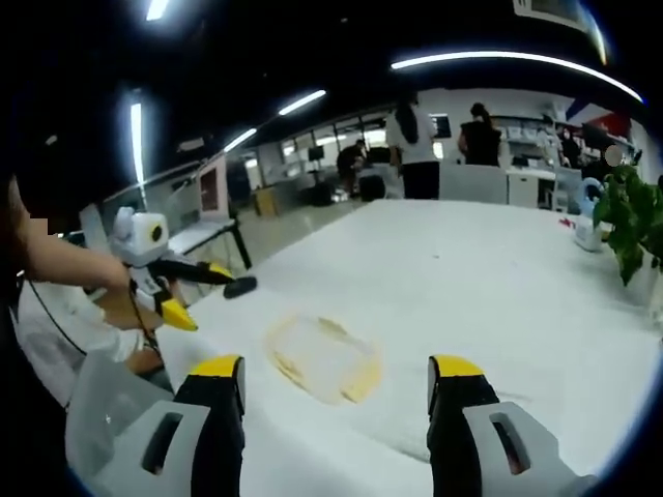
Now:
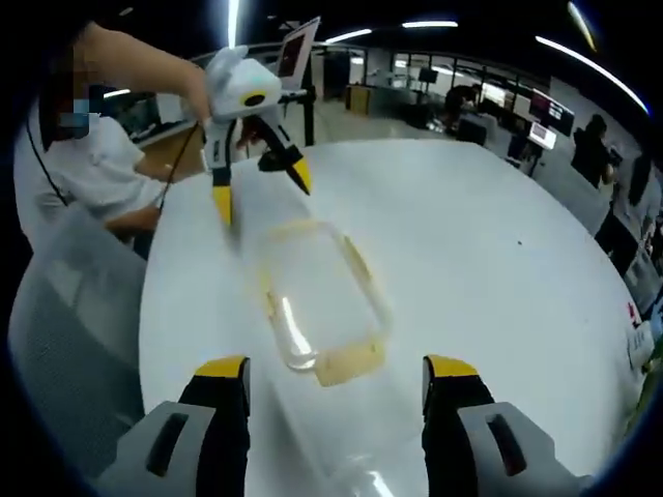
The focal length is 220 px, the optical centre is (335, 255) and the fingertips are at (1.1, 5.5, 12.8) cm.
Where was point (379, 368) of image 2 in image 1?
[380, 378]
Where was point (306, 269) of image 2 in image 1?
[302, 347]
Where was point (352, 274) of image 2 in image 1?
[332, 337]
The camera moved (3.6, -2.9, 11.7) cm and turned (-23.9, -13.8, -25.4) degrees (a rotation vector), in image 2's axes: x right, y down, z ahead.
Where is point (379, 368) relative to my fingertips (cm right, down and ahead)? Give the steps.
Same point in image 1: (380, 378)
Lens distortion: too large to triangulate
Depth by eye ≈ 17.7 cm
Right of the camera ≈ 4.0 cm
Down from the camera ≈ 10.2 cm
From the fingertips = (right, down, depth) − fingertips = (4.0, 10.2, 17.7) − (1.1, 5.5, 12.8) = (2.9, 4.7, 4.9) cm
Between the fingers? no
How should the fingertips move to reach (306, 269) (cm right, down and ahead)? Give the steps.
Same point in image 1: (302, 347)
Lens distortion: too large to triangulate
Depth by eye ≈ 25.2 cm
Right of the camera = (x − centre x) × depth / focal length = (306 − 335) × 25.2 / 220 = -3.3 cm
Down from the camera = (y − centre y) × depth / focal length = (269 − 255) × 25.2 / 220 = 1.6 cm
From the fingertips = (right, down, depth) − fingertips = (-3.3, 1.6, 25.2) − (1.1, 5.5, 12.8) = (-4.4, -3.9, 12.4) cm
Between the fingers? no
